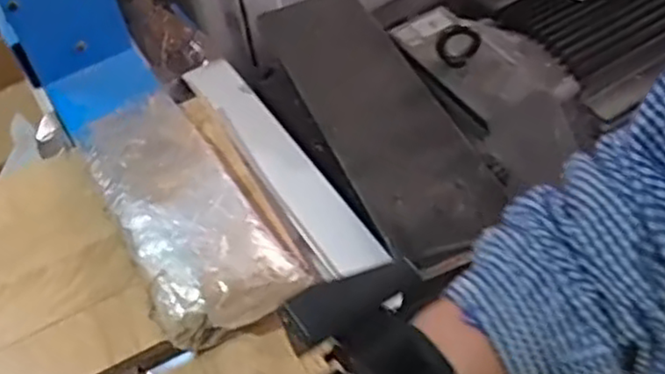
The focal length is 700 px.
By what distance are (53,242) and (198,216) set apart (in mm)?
112

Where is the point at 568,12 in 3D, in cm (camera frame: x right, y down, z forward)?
(23.0, -16.9, 68.2)

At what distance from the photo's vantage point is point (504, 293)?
0.323 meters

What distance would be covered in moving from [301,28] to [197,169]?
0.198 meters

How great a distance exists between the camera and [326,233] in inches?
20.16

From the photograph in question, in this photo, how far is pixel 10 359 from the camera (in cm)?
44.4

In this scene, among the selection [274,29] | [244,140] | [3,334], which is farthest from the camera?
[274,29]

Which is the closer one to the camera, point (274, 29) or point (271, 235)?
point (271, 235)

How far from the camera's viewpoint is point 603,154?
33.4cm

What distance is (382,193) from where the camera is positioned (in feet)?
1.692

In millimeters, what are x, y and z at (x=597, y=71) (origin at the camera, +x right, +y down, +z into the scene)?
(249, -108, 658)

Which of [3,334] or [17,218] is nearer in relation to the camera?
[3,334]

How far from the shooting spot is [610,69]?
66.0cm

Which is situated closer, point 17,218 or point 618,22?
point 17,218

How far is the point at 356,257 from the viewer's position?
0.496 m

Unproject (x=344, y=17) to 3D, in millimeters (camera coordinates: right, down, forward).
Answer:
(11, -155, 640)

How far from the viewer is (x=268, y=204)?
19.65 inches

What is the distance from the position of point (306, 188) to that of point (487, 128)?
0.158 metres

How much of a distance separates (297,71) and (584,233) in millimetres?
349

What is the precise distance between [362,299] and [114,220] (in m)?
0.224

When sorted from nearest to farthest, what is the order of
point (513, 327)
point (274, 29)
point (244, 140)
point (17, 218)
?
point (513, 327) → point (17, 218) → point (244, 140) → point (274, 29)

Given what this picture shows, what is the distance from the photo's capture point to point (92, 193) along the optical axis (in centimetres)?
51.2

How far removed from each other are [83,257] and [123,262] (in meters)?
0.032
